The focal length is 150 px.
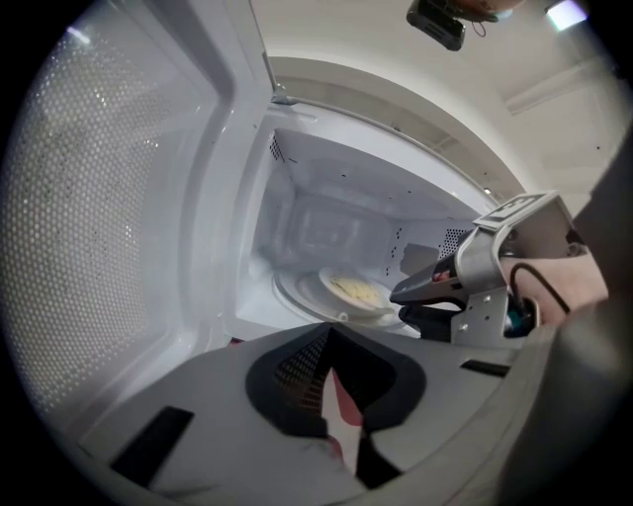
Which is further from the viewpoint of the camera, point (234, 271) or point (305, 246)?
point (305, 246)

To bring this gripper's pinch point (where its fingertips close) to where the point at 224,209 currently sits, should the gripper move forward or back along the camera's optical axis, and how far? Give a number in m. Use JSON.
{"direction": "back", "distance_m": 0.020}

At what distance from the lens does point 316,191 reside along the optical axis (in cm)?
32.6

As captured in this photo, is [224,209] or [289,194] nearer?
[224,209]

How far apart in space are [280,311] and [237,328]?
0.165ft

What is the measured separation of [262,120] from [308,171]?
0.114m

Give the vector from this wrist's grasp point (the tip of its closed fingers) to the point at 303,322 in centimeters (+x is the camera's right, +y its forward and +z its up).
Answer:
(-3.0, 4.6, -2.6)

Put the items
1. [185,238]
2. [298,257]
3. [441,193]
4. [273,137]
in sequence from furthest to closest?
[298,257]
[441,193]
[273,137]
[185,238]

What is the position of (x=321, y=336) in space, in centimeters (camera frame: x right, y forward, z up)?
(-0.1, 9.0, -5.6)

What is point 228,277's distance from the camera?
4.53 inches

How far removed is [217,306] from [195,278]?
0.042 m

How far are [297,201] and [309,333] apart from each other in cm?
32.4

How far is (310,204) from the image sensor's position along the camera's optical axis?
1.187ft

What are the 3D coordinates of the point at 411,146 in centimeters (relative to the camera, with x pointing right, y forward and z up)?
(8.7, 11.7, 10.3)

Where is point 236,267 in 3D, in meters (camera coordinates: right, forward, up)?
(-0.075, 0.120, -0.014)

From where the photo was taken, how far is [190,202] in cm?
6.2

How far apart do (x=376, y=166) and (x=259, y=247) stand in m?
0.208

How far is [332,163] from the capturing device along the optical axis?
162 mm

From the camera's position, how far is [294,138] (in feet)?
0.390

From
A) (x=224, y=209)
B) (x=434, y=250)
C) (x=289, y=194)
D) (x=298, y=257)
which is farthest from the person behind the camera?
(x=298, y=257)

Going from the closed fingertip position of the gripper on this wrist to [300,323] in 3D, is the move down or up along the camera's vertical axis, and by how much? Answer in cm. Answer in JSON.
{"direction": "down", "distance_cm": 2.5}

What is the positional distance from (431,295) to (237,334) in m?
0.189

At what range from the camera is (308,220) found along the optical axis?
1.217ft

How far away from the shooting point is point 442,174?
0.409 ft

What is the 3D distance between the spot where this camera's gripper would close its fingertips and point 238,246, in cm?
9.8

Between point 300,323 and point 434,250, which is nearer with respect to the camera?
point 300,323

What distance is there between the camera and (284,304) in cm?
17.8
